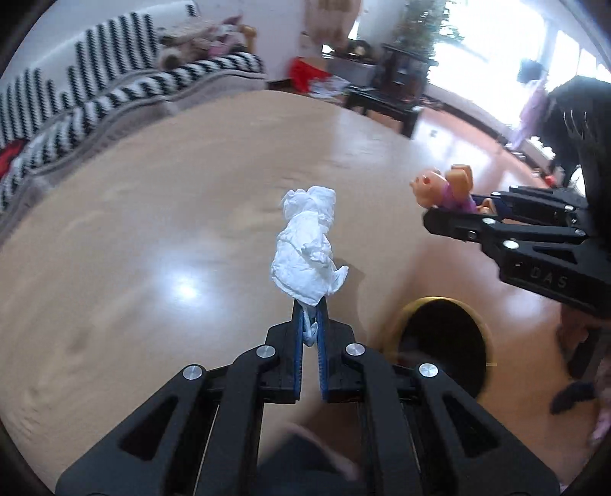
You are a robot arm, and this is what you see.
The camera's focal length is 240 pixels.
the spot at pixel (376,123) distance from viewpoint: 0.42 meters.
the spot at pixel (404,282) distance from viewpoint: 0.20 meters.
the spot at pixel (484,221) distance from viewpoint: 0.11 meters.
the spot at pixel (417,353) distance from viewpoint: 0.16 meters.
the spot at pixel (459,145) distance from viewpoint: 1.63 meters.
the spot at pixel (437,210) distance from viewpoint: 0.14 meters.
